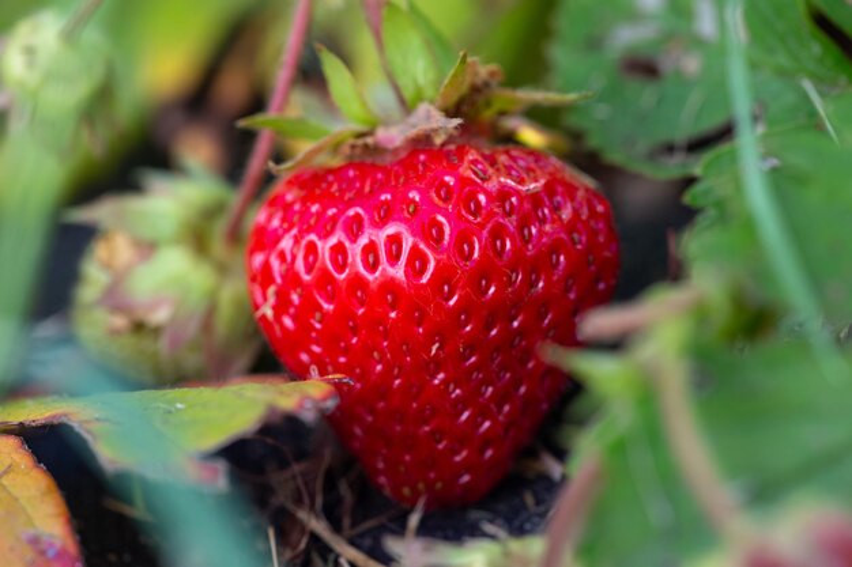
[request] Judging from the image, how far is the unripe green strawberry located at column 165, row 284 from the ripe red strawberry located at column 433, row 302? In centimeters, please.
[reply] Roughly 4.3 cm.
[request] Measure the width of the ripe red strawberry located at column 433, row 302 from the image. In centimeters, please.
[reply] Roughly 3.2 cm.
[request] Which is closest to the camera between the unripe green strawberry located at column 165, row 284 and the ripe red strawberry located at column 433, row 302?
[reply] The ripe red strawberry.
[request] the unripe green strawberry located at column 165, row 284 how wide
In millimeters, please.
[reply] Roughly 23 mm.
